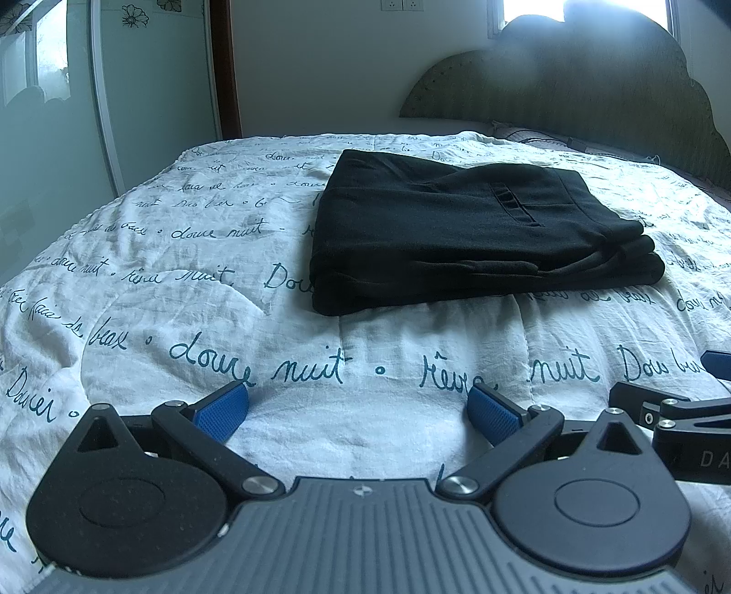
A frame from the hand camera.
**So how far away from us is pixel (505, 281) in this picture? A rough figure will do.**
17 centimeters

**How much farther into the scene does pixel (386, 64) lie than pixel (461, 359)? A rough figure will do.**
104 centimeters

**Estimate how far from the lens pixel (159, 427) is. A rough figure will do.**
8 centimeters

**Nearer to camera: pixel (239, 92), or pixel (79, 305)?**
Pixel (79, 305)

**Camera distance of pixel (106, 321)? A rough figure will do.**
17 centimeters

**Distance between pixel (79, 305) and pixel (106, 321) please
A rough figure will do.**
4 centimeters

